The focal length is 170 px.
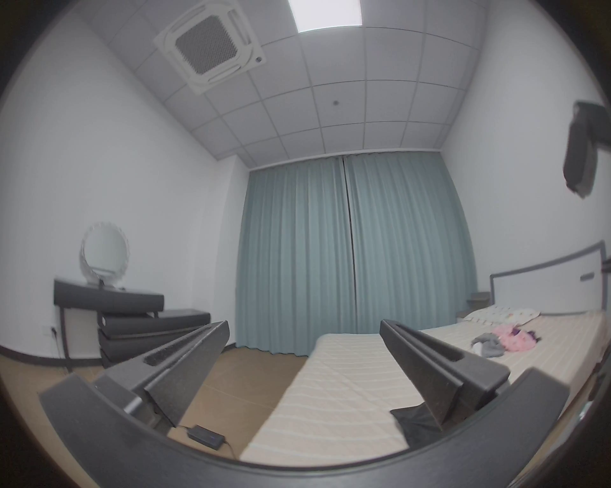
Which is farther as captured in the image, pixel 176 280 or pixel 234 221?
pixel 234 221

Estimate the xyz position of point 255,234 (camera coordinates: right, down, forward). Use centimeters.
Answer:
(-75.0, -14.9, 242.0)

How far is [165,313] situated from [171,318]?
0.465ft

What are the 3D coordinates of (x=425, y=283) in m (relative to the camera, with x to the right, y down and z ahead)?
(1.444, 0.468, 1.678)

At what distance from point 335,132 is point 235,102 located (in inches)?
53.81

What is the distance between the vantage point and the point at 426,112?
1441 millimetres

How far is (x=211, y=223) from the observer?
2.138 m

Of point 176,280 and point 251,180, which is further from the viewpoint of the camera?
point 251,180

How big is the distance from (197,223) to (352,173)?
2.380m

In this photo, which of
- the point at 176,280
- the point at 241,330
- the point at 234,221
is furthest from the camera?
the point at 234,221

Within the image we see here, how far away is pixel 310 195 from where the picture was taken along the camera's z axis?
2.351 m

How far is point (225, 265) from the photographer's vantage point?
213.0 centimetres

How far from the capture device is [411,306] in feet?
5.431

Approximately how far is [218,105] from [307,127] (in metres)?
1.184

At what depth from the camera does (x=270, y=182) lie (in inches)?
102.94

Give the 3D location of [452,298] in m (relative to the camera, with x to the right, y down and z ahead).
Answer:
(1.803, 0.661, 1.541)

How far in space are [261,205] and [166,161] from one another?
1.484 metres

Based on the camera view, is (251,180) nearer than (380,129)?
No

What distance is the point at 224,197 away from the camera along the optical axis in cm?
220.0

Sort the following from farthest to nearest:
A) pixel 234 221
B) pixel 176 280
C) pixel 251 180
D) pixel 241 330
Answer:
pixel 251 180 → pixel 234 221 → pixel 241 330 → pixel 176 280

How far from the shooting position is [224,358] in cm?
160.2

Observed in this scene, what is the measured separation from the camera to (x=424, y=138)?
6.142ft

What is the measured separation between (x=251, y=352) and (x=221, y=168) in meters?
2.827
